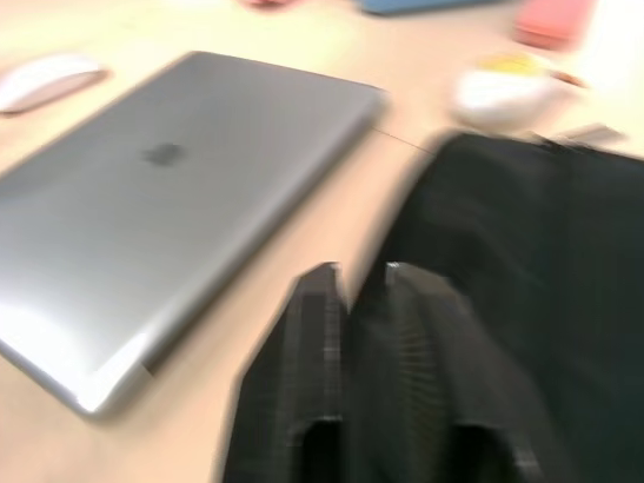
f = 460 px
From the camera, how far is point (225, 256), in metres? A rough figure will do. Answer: 0.26 m
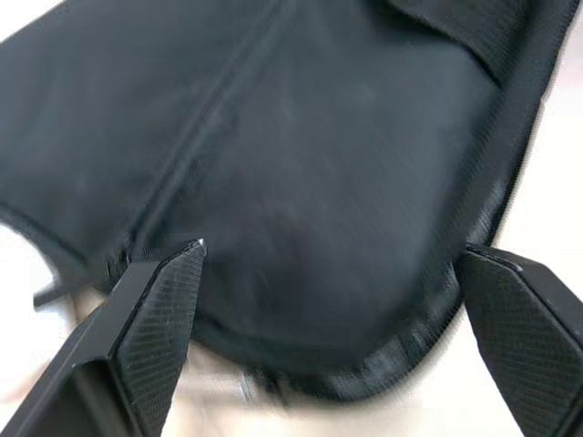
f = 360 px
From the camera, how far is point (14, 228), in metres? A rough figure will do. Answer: 0.14 m
